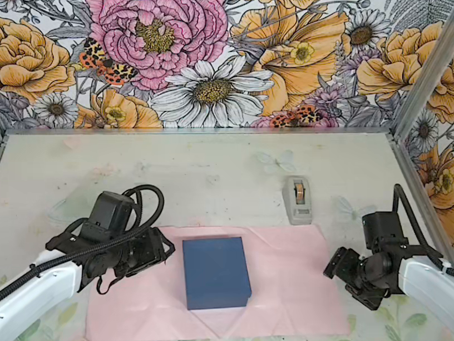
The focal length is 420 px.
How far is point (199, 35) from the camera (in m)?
1.053
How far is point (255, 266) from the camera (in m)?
0.962
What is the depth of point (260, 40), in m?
1.065
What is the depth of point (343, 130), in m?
1.292
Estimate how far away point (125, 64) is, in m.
1.118
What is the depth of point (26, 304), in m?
0.508
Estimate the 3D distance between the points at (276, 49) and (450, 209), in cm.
59.5
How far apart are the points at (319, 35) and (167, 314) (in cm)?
75.8
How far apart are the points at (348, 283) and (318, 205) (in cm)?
29.8
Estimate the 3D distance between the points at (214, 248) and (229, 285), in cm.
8.7
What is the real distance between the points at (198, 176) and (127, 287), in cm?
36.1
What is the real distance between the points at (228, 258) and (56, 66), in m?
0.673
